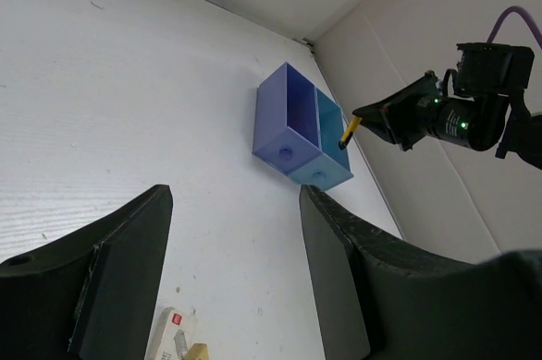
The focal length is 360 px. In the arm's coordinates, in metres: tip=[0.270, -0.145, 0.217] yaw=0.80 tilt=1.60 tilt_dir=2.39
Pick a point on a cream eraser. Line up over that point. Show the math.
Cream eraser: pixel (170, 342)
Going straight down, the gripper lands at: (58, 314)
Gap right in the image ≈ 0.091 m
Gap up in the image ≈ -0.008 m
Image right, in the arm's axes = (cos(yaw), sin(yaw)) = (cos(0.80), sin(0.80)) = (0.697, 0.717)
Image up, in the arm's axes = (-sin(yaw), cos(yaw)) = (-0.717, 0.697)
Move = gap right × image right + gap up × image up = 0.091 × (0.697, 0.717) + (-0.008) × (-0.717, 0.697) = (0.069, 0.060) m
Target = tip + move = (0.270, -0.145) + (0.069, 0.060) = (0.339, -0.085) m
Length of the move = √(0.069² + 0.060²) = 0.091 m
Lined up before moving (within 0.02 m)? 0.091 ≥ 0.02, so no
